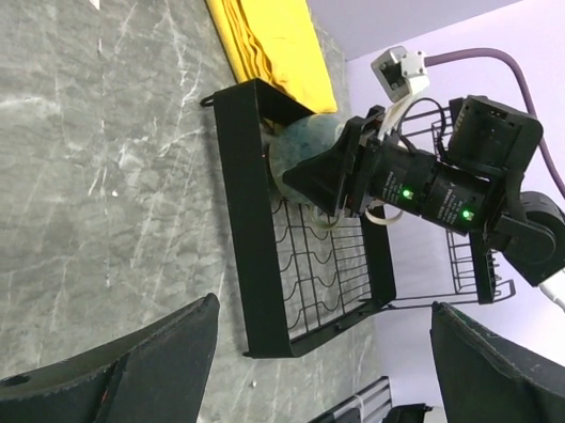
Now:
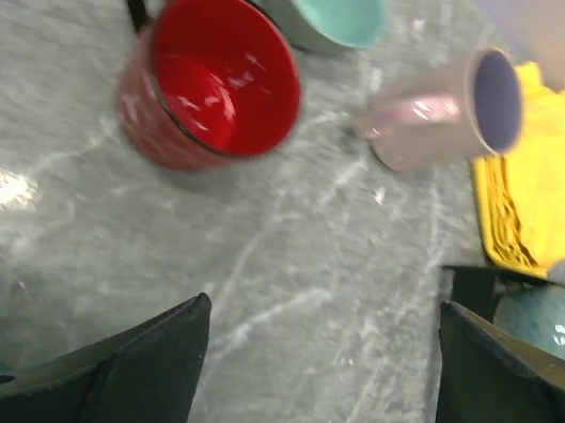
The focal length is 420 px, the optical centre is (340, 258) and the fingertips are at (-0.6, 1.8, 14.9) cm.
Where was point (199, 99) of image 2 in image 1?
out of view
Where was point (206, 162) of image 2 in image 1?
out of view
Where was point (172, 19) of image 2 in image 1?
out of view
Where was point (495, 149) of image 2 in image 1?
out of view
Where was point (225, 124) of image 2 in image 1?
out of view
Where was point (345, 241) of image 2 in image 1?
[60, 43]
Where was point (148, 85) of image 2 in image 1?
out of view
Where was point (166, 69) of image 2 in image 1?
out of view
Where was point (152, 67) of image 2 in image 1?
out of view
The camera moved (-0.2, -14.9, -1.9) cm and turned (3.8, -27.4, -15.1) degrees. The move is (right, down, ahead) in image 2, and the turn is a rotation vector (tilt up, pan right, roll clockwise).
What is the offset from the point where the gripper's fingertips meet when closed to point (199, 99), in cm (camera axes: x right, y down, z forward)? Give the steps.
Same point in image 1: out of view, so can't triangulate
Estimated depth ≈ 28.7 cm
Right of the camera = (x - centre x) · depth / focal length = (199 - 340) · 28.7 / 420 = -9.6 cm
Down from the camera = (y - centre y) · depth / focal length = (99 - 258) · 28.7 / 420 = -10.9 cm
Offset = (right, down, depth) - fingertips = (-9.6, -10.9, 28.7) - (-0.6, 1.8, 14.9) = (-9.0, -12.7, 13.8) cm
Between the fingers? no
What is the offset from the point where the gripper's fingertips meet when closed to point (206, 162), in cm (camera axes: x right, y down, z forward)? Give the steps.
Same point in image 1: out of view, so can't triangulate
Estimated depth ≈ 24.7 cm
Right of the camera = (x - centre x) · depth / focal length = (206 - 340) · 24.7 / 420 = -7.9 cm
Down from the camera = (y - centre y) · depth / focal length = (162 - 258) · 24.7 / 420 = -5.6 cm
Offset = (right, down, depth) - fingertips = (-7.9, -5.6, 24.7) - (-0.6, 1.8, 14.9) = (-7.3, -7.4, 9.8) cm
Between the fingers? no
